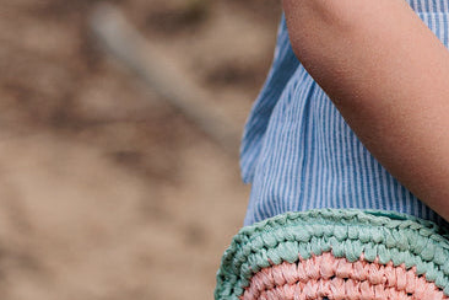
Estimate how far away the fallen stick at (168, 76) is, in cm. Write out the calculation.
Endpoints: (92, 9), (237, 154)
True span ≈ 34.0 cm
Apparent span = √((237 - 92)² + (154 - 9)²) = 205 px
Focal length ≈ 2080 px
Distance from the camera = focal length · true span / apparent span = 2080 · 34.0 / 205 = 345.0 cm
